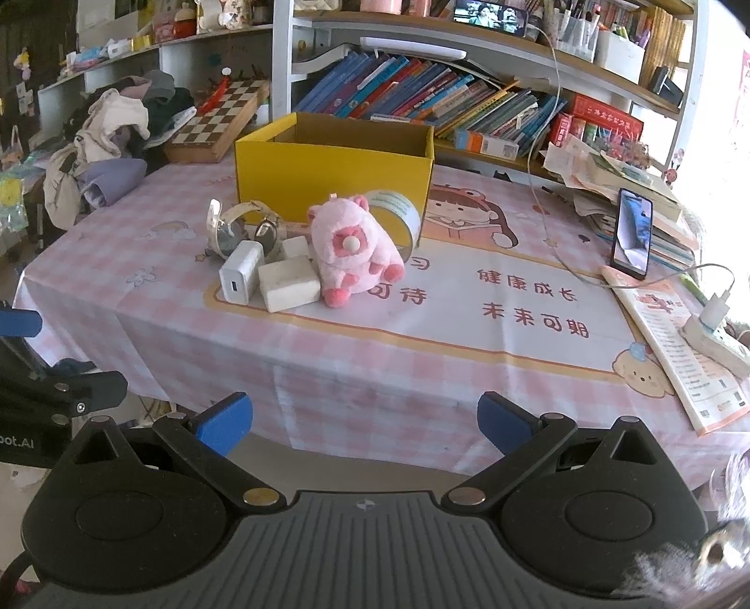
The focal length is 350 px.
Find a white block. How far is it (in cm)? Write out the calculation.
Location: (290, 284)
Edges: (260, 291), (316, 276)
Apparent span = √((316 - 260)² + (291 - 276)²) = 58 px
True span ≈ 5.4 cm
Depth = focal length · true span / apparent span = 350 · 5.4 / 58 = 32.6 cm
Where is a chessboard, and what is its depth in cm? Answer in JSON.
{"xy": [204, 140], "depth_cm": 60.7}
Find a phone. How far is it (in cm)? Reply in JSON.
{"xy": [631, 244], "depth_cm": 44.7}
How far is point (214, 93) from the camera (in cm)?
66.6
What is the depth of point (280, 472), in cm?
90.8
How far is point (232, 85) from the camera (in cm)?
69.7
